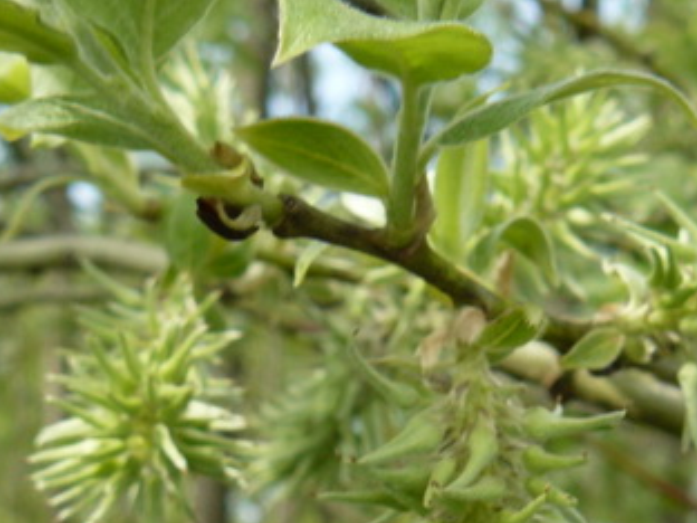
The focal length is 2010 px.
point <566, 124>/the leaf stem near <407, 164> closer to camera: the leaf stem near <407, 164>
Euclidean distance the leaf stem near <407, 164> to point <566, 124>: 2.7 inches
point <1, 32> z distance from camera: 7.0 inches
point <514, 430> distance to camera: 7.2 inches
